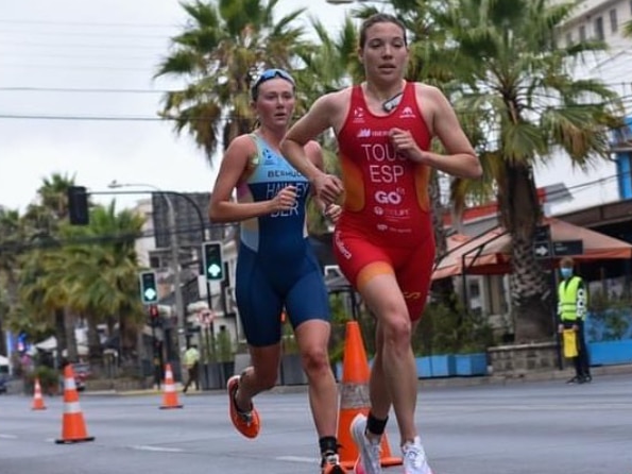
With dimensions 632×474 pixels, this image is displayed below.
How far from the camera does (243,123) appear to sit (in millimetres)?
38866

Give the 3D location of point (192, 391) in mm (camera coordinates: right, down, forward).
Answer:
(-3598, 4513, 46325)

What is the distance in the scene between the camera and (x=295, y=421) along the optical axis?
1813 cm

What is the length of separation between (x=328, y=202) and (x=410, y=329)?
2.37 ft

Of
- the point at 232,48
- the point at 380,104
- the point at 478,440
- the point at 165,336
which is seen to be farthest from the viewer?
the point at 165,336

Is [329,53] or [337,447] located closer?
[337,447]

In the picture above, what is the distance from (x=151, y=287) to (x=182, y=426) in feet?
86.5

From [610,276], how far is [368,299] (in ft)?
114

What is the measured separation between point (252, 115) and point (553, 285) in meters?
10.5

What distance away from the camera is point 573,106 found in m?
30.1

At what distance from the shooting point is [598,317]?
98.5 feet

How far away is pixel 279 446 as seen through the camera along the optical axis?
13.5 m

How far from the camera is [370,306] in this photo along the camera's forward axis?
24.3 ft

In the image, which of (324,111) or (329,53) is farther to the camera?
(329,53)

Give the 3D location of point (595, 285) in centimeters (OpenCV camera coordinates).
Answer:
(685, 118, 3877)

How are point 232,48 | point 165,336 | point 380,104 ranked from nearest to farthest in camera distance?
1. point 380,104
2. point 232,48
3. point 165,336

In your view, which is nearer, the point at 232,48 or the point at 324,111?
the point at 324,111

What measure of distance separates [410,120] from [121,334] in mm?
62102

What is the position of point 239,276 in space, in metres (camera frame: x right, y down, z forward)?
(-0.41, 0.21, 8.43)

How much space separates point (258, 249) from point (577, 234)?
24.2 m

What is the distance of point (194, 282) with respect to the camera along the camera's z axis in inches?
2842

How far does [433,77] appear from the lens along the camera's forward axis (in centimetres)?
3094

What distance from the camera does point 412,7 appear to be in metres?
32.1
